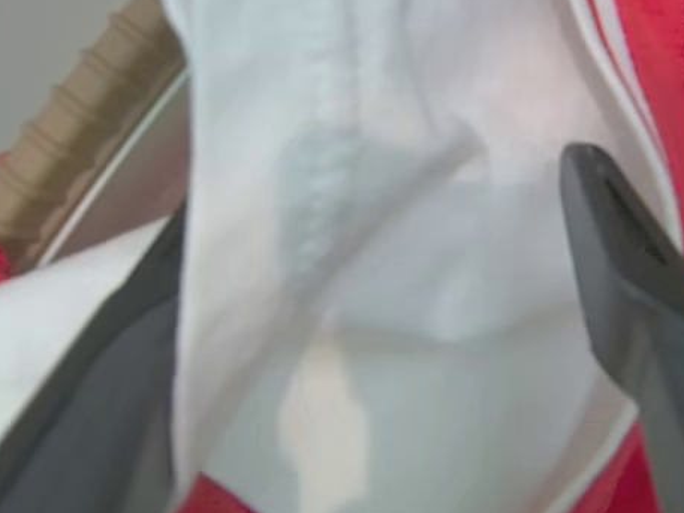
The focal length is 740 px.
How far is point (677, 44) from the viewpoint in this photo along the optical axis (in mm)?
109

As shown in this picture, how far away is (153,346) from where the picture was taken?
0.07 m

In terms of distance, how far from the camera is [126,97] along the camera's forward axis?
11.0 cm

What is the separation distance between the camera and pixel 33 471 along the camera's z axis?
6.5 cm

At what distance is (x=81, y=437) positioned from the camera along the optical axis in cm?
6.8

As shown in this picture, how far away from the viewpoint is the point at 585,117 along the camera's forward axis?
0.10 m

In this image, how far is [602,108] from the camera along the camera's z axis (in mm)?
104

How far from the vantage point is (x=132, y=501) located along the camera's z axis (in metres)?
0.07

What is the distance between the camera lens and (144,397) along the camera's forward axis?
2.82 inches
